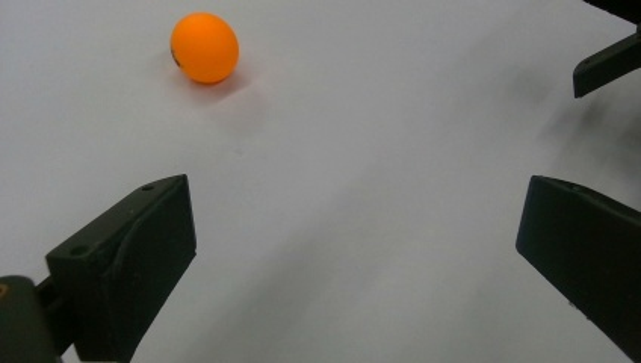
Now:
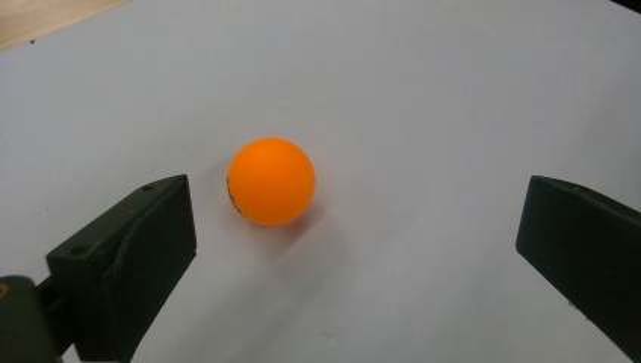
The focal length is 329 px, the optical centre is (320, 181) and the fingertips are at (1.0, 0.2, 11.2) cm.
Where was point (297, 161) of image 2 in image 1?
[224, 33]
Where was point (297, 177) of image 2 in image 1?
[225, 47]
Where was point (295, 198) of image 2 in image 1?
[224, 63]
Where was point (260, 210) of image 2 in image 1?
[198, 70]
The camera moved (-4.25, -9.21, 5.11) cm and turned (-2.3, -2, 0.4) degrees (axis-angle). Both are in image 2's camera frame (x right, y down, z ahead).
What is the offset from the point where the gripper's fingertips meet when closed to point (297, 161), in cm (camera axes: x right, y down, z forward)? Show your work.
In image 1: (224, 33)
Lens distortion: small
Without the rotation = (224, 33) rotated by (2.3, 2, -0.4) degrees = (234, 19)
Disparity in y = 19 - 161 = -142 px
Pixels from centre = 19 - 181 = -162 px
Depth = (focal length * move down - pixels from centre * move ahead) / disparity = (329 * (-9.21) - (-162) * 5.11) / (-142) = (-3030.09 - (-827.82)) / (-142) = -2202.27 / (-142) = 15.5 cm
Right of the camera = (x - centre x) * depth / focal length = (297 - 320) * 15.5 / 329 = -1.1 cm
Down from the camera = (y - centre y) * depth / focal length = (161 - 181) * 15.5 / 329 = -0.9 cm
Offset = (right, down, depth) - fingertips = (-1.1, -0.9, 15.5) - (1.0, 0.2, 11.2) = (-2.1, -1.1, 4.3) cm
Would closing now pinch that exact spot? no
